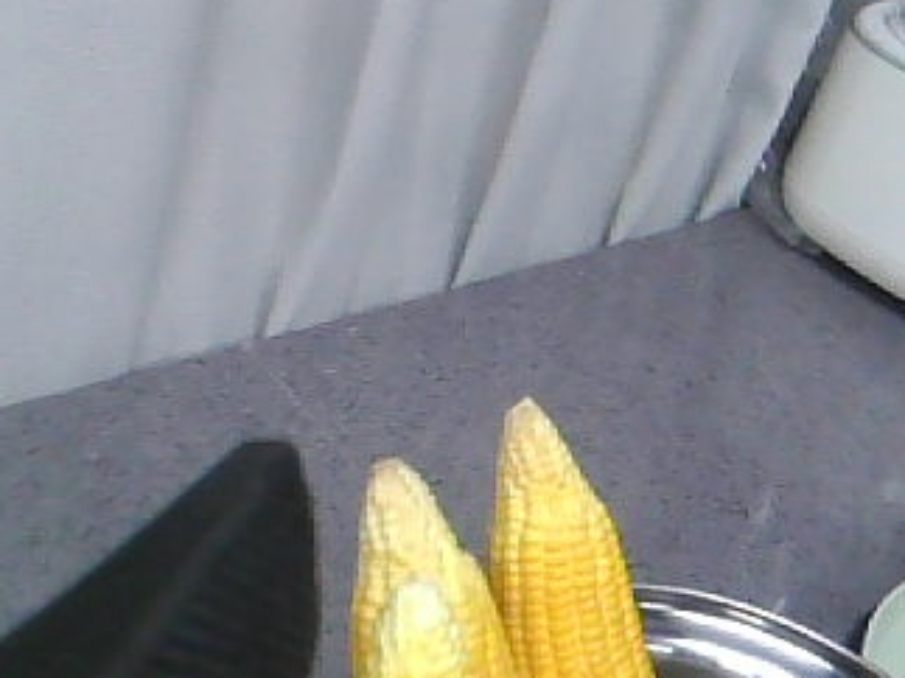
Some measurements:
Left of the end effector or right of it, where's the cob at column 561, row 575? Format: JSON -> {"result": "left"}
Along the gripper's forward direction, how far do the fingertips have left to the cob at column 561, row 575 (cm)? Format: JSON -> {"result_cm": 22.6}
